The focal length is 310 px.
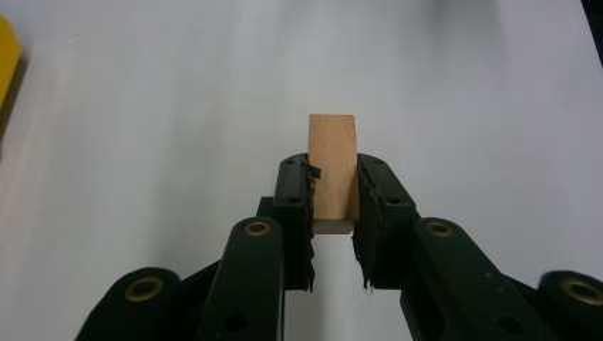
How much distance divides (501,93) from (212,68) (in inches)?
6.57

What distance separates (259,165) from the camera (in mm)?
165

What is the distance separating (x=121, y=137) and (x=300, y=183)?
140 mm

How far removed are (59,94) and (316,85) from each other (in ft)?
0.51

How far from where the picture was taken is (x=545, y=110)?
16.7cm

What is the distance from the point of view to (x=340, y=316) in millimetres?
139

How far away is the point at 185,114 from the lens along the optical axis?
17.7 centimetres

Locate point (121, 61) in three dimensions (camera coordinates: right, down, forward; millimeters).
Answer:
(-113, -68, 192)

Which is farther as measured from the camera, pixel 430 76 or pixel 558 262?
pixel 430 76

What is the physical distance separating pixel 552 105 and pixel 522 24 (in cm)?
5.6

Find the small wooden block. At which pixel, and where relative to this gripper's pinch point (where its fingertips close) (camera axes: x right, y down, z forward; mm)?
(332,169), offset (-1, -8, -24)

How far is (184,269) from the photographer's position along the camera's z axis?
14.9cm

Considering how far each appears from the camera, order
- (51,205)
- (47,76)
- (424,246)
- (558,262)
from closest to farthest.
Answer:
(424,246), (558,262), (51,205), (47,76)

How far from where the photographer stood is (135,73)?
0.19 metres

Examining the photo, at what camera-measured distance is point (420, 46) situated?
184 mm

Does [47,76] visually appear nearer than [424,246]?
No

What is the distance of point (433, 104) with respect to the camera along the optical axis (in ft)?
0.56

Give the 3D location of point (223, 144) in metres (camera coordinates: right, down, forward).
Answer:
(-0.043, -0.015, 0.170)
